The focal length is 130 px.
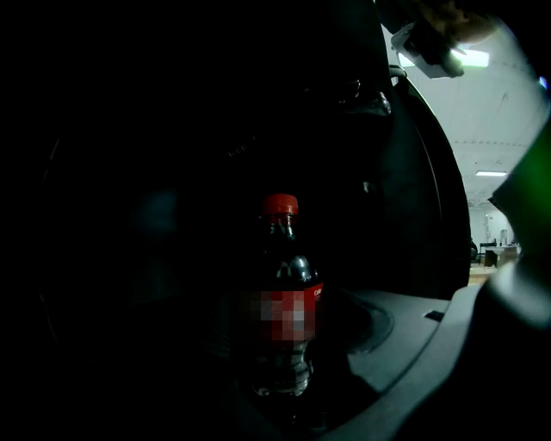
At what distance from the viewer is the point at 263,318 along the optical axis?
69mm

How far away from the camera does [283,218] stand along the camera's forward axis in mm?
99

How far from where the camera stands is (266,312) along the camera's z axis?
0.233 feet

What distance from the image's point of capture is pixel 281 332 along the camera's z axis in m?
0.065

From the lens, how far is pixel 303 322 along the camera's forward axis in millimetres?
69

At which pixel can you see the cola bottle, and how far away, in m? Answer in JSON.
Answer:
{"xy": [286, 301], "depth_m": 0.073}

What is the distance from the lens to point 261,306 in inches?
2.87

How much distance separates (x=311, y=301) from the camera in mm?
75

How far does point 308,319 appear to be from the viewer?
7.0cm
